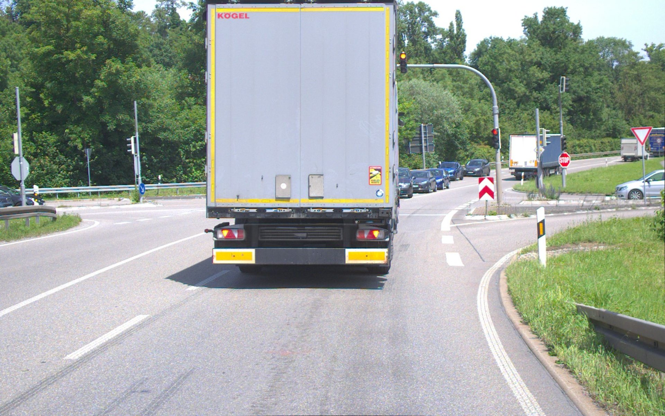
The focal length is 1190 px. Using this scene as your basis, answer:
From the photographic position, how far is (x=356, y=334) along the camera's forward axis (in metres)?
11.6

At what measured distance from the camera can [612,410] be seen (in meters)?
7.54

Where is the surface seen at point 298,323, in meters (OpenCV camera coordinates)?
(-0.34, 1.27, 12.64)

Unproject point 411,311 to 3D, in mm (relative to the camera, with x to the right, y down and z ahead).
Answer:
(943, 1238, 13774)

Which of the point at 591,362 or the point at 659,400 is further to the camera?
the point at 591,362

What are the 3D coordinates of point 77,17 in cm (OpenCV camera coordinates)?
(-1591, -1164, 7458)

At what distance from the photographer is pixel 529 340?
37.0 ft

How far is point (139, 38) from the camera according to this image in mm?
76774

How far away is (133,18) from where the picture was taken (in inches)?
2959

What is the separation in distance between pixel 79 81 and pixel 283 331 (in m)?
66.1

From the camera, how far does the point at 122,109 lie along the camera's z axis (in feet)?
245

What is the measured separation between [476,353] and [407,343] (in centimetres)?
90

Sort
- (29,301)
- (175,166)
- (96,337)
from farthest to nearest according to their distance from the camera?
1. (175,166)
2. (29,301)
3. (96,337)

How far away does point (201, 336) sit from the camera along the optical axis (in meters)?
11.7

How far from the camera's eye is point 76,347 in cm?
1091

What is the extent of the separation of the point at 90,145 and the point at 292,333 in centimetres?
6456

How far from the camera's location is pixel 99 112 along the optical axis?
246 feet

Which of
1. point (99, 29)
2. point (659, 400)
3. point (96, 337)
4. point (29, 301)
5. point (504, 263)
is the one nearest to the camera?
point (659, 400)

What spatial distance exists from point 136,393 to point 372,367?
6.86 feet

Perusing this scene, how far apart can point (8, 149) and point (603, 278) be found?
61246 mm

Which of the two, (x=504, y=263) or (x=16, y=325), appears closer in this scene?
(x=16, y=325)

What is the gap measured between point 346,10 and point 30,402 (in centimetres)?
862

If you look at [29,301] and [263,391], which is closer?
[263,391]
